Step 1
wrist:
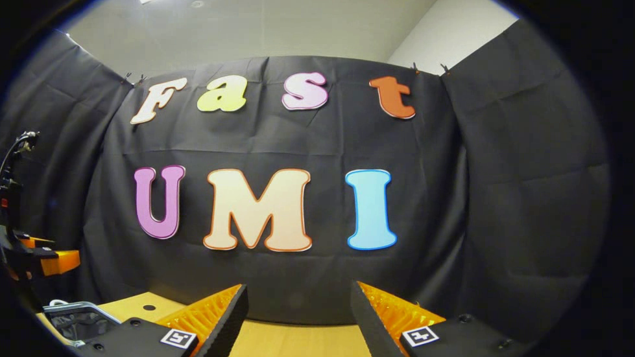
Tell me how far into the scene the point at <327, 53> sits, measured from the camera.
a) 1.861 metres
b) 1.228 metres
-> a) 1.861 metres
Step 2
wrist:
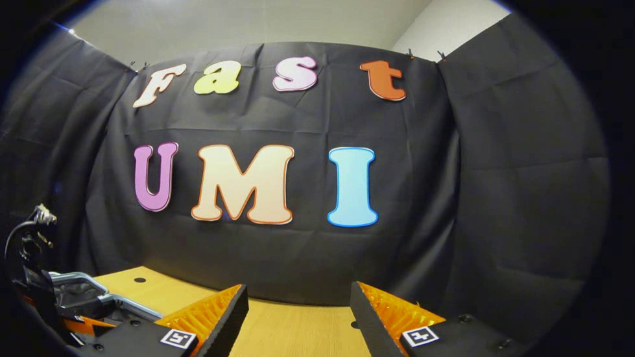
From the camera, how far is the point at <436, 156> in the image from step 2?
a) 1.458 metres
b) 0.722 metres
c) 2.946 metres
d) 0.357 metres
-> b) 0.722 metres
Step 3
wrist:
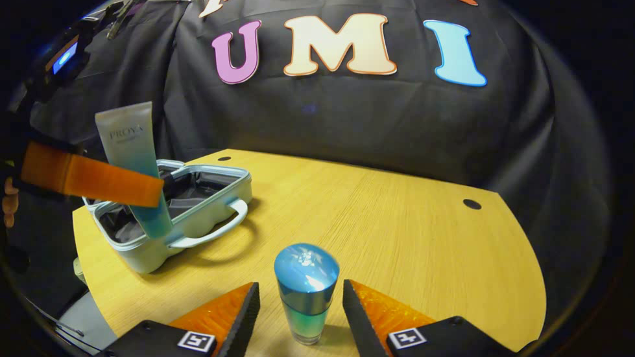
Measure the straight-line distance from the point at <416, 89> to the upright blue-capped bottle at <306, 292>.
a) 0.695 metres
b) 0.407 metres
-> a) 0.695 metres
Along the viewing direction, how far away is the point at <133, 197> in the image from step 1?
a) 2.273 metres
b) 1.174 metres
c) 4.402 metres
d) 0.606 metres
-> d) 0.606 metres
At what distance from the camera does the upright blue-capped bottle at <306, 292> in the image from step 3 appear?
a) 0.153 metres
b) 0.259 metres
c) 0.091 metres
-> c) 0.091 metres
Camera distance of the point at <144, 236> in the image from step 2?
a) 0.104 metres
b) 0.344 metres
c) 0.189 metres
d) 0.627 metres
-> d) 0.627 metres
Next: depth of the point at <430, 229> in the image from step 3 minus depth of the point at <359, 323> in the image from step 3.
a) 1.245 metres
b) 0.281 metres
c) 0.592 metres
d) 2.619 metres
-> b) 0.281 metres
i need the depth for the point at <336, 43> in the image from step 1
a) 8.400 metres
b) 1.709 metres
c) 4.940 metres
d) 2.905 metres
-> b) 1.709 metres
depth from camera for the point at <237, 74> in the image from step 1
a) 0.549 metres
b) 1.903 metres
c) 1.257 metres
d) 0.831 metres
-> d) 0.831 metres
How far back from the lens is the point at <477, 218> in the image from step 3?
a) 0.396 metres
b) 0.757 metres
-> a) 0.396 metres
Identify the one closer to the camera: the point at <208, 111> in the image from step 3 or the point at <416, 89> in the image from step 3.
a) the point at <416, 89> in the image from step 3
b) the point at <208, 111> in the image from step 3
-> a) the point at <416, 89> in the image from step 3
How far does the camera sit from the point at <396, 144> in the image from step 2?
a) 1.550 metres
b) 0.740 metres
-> b) 0.740 metres
